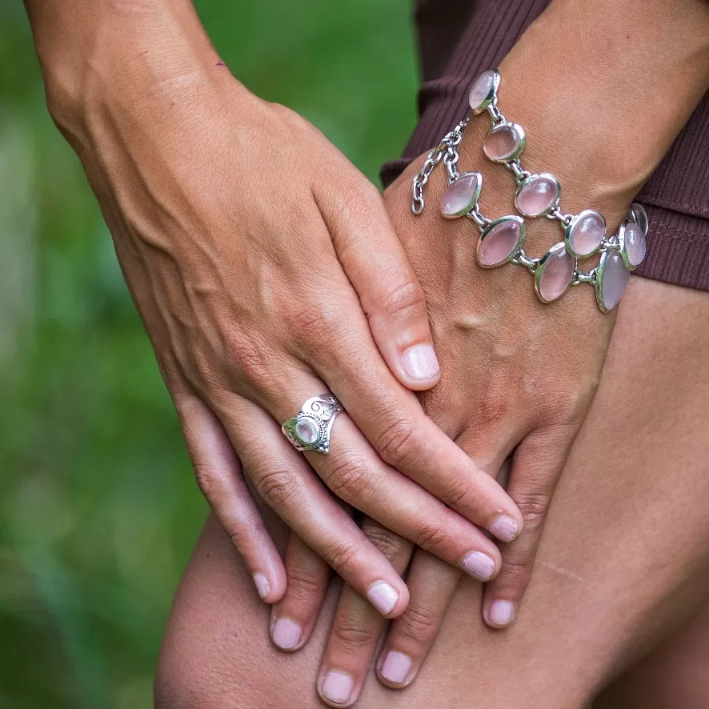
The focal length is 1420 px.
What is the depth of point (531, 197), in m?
0.409
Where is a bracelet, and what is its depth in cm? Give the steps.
Location: (531, 206)
Endpoints: (445, 137), (622, 290)
Apparent size = sqrt((622 - 445)^2 + (290 - 137)^2) = 234 px
Real size: about 6.8 cm
Depth = focal length * real size / apparent size = 1420 * 6.8 / 234 = 41.3 cm
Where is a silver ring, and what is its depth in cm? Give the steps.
Location: (313, 424)
Endpoints: (295, 449), (334, 396)
Apparent size = sqrt((334 - 295)^2 + (449 - 396)^2) = 66 px
Real size: about 2.0 cm
Depth = focal length * real size / apparent size = 1420 * 2.0 / 66 = 43.0 cm
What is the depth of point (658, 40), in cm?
39.8
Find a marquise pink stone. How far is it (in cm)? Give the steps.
Location: (614, 280)
Endpoints: (610, 310), (616, 252)
Apparent size = sqrt((616 - 610)^2 + (310 - 252)^2) = 58 px
Real size: about 1.7 cm
Depth = focal length * real size / apparent size = 1420 * 1.7 / 58 = 41.6 cm
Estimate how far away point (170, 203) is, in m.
0.443
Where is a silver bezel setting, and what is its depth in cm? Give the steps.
Location: (601, 280)
Endpoints: (601, 311), (604, 251)
Apparent size = sqrt((604 - 601)^2 + (311 - 251)^2) = 60 px
Real size: about 1.7 cm
Depth = focal length * real size / apparent size = 1420 * 1.7 / 60 = 40.2 cm
